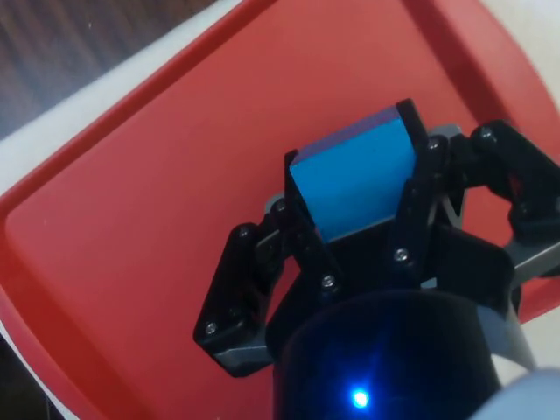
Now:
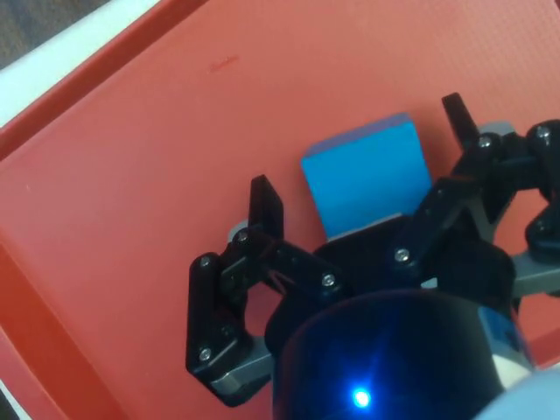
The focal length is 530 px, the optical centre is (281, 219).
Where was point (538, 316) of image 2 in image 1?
hidden
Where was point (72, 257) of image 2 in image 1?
[83, 274]
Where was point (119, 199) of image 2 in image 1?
[117, 229]
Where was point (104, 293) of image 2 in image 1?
[110, 301]
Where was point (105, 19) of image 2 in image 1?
[98, 91]
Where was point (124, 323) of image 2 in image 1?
[127, 324]
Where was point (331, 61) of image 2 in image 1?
[276, 123]
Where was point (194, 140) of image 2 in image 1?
[174, 183]
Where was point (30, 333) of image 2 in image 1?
[53, 335]
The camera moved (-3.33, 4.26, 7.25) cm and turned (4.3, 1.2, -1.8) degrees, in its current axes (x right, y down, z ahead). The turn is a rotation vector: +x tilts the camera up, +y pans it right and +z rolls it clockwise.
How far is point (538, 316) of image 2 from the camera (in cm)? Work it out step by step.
Same point in image 1: hidden, so can't triangulate
Depth by eye ≈ 28.5 cm
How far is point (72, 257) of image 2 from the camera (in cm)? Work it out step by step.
Same point in image 1: (83, 274)
Lens distortion: small
Without the rotation = (83, 274) rotated by (-4.3, -1.2, 1.8) degrees = (66, 309)
Disparity in y = 309 − 257 = 52 px
Pixels from centre = 309 − 219 = 90 px
Depth = (focal length × move down − pixels from centre × move ahead) ÷ disparity = (530 × 4.26 − 90 × 7.25) ÷ 52 = (2257.8 − 652.5) ÷ 52 = 1605.3 ÷ 52 = 30.9 cm
